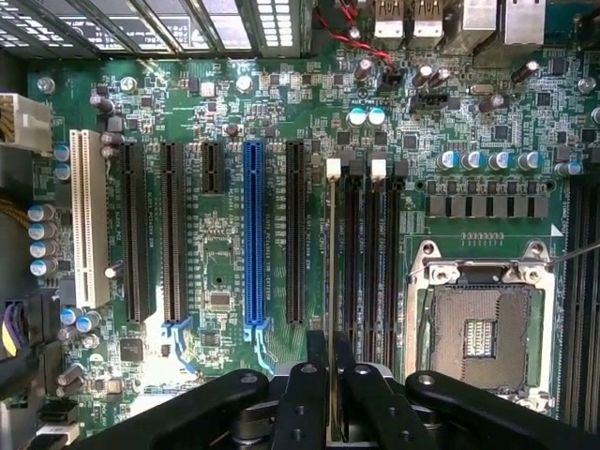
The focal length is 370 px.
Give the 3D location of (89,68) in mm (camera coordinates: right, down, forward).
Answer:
(-106, -81, 184)

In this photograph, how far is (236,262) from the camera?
0.191m

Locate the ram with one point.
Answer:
(330, 280)

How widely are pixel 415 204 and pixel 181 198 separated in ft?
0.389

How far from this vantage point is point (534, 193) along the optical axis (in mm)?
186

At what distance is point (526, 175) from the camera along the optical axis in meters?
0.186

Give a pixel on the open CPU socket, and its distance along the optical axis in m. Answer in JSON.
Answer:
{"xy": [479, 333], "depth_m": 0.191}

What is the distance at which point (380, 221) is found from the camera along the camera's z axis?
0.187 meters

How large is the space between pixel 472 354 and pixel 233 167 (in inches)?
6.19

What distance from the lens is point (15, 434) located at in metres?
0.190

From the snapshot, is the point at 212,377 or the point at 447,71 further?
the point at 212,377

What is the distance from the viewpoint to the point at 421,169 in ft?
0.612

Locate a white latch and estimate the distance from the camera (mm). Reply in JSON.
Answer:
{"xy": [332, 169], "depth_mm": 169}

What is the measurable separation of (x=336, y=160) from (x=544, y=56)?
4.70 inches

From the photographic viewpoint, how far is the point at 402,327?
0.192 m

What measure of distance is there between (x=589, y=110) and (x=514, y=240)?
75 mm

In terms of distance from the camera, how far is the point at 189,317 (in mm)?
193

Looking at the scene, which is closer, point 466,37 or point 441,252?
point 466,37

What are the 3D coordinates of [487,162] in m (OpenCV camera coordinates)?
(0.095, -0.034, 0.186)
